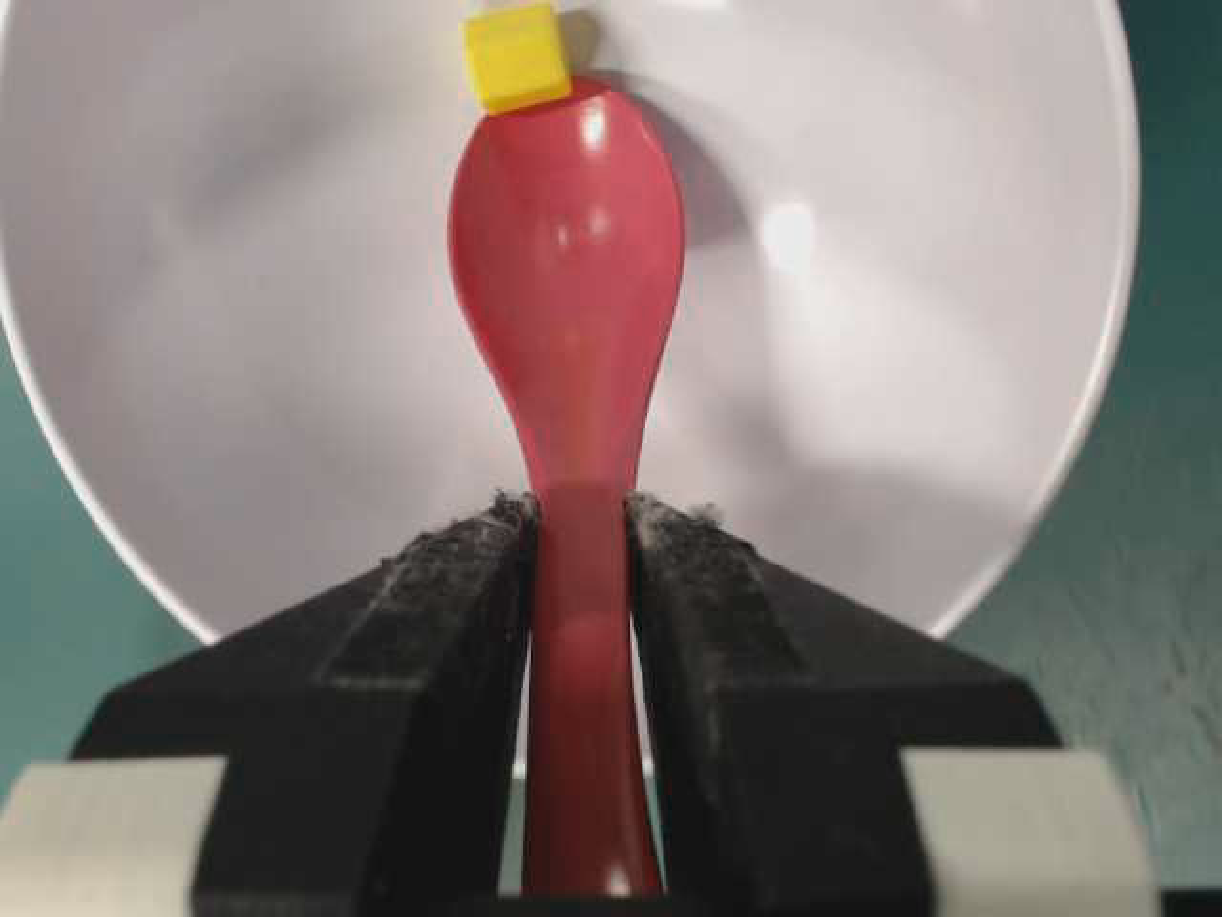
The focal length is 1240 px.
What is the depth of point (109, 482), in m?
0.163
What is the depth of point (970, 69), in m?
0.164
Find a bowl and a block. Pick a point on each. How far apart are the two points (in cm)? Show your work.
Bowl: pixel (917, 287), depth ≈ 18.4 cm
Block: pixel (518, 54), depth ≈ 18.4 cm
Offset in the image plane ≈ 6.8 cm
Depth offset = 18.4 − 18.4 = 0.0 cm
Total distance = √(offset in the image plane² + depth offset²) = √(6.8² + 0.0²) = 6.8 cm
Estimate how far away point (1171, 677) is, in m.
0.226
